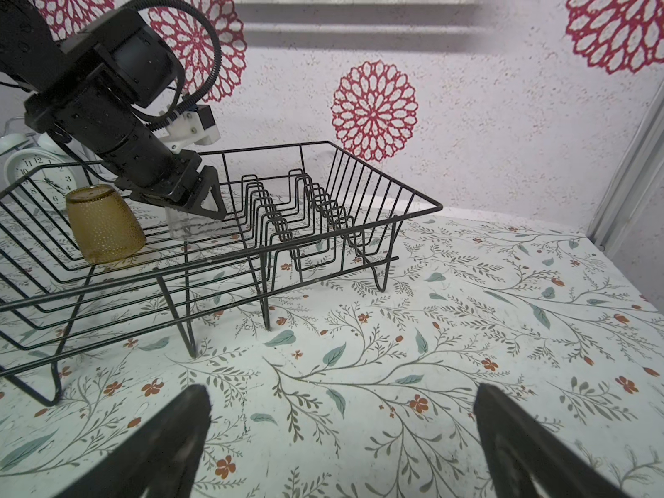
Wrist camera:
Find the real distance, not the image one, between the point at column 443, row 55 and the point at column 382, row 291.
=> 39.8 cm.
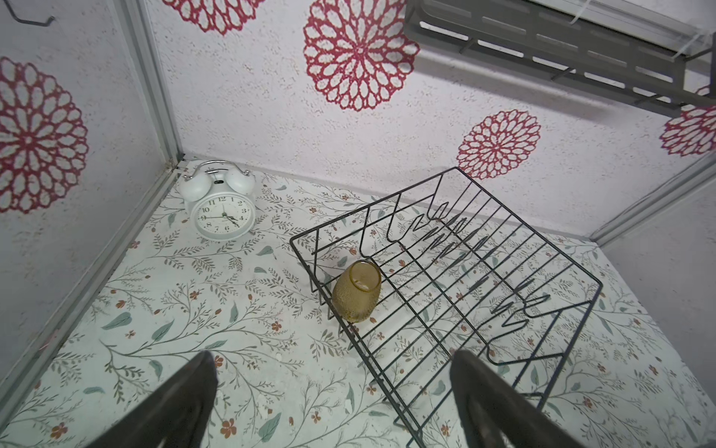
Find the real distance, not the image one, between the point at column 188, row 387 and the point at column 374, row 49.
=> 48.6 cm.
